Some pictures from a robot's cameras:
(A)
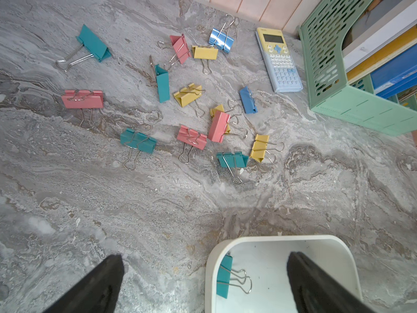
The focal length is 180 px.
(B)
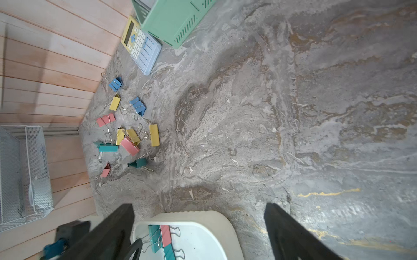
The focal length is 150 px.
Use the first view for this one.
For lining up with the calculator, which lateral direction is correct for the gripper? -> right
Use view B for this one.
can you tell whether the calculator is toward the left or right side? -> left
